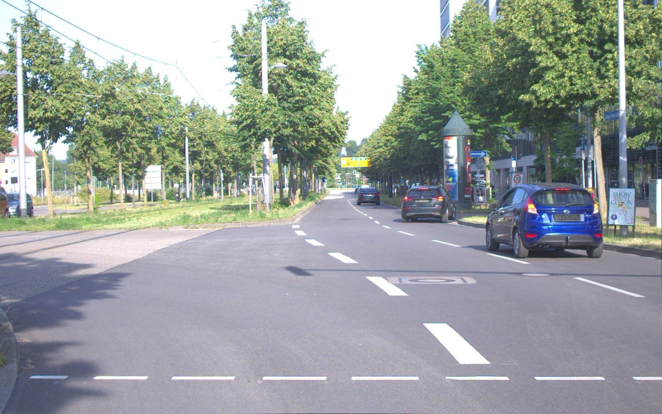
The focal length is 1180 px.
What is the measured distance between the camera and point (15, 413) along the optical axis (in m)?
7.92

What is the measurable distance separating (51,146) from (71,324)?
157ft

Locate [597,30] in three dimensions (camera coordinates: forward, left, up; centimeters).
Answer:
(3747, -853, 544)

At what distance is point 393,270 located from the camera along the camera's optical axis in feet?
64.3

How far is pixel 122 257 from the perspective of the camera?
893 inches

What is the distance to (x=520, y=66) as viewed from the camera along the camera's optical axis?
132ft

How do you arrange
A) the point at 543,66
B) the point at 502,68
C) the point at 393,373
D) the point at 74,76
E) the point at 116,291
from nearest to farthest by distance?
the point at 393,373, the point at 116,291, the point at 543,66, the point at 502,68, the point at 74,76

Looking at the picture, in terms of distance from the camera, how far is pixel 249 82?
2291 inches

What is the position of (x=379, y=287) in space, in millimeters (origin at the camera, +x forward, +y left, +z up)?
(16614, -710, -1185)

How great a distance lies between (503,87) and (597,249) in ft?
85.9

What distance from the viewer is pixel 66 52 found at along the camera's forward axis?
5910 cm

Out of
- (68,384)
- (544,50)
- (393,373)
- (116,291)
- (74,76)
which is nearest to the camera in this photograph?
(68,384)

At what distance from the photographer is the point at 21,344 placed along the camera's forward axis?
990cm

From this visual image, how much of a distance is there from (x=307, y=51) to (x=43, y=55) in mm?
12876

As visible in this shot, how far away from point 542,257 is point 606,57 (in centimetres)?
1774

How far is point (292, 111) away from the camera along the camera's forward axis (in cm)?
5856

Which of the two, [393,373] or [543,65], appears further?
[543,65]

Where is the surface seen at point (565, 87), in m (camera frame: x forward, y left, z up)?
(37.06, -7.43, 3.59)

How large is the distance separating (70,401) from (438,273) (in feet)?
37.2

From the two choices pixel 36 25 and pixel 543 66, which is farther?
pixel 36 25

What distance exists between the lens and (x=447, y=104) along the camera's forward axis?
6724cm

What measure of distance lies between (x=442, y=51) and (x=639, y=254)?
4578cm

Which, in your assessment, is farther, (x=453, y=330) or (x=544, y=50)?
(x=544, y=50)
